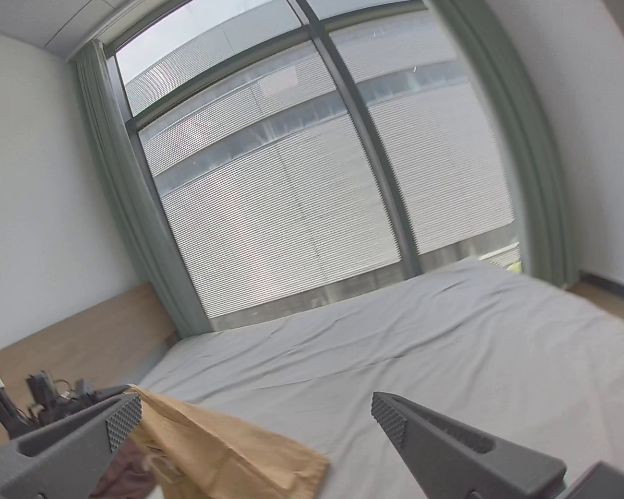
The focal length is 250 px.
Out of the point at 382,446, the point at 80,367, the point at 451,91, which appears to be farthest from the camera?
the point at 451,91

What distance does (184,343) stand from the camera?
1.423m

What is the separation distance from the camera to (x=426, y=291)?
45.53 inches

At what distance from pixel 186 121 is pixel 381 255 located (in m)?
1.578

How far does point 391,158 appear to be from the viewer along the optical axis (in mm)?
1389

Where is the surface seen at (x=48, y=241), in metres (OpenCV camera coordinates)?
(-1.332, -0.075, 0.830)

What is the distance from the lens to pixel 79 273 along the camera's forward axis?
981 millimetres

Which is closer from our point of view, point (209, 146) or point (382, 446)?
point (382, 446)

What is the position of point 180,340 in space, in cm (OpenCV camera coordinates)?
(-91.4, 64.3, 151.4)

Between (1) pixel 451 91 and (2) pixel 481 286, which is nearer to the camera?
(2) pixel 481 286

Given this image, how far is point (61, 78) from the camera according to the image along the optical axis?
3.546 feet

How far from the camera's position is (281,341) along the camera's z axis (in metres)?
1.126

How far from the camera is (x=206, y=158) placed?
1511mm

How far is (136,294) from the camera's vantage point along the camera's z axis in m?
1.288

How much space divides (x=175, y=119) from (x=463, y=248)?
6.746 ft

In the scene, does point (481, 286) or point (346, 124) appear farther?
point (346, 124)

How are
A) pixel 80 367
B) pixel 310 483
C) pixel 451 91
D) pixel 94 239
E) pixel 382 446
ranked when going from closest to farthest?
1. pixel 310 483
2. pixel 382 446
3. pixel 80 367
4. pixel 94 239
5. pixel 451 91

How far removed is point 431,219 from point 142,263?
1847 mm

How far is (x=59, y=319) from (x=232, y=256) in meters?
1.085

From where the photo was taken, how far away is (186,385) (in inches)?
35.24

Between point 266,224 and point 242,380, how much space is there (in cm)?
96.2

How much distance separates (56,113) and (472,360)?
2.528 meters

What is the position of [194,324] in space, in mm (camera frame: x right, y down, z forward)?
(-781, 505, 1495)
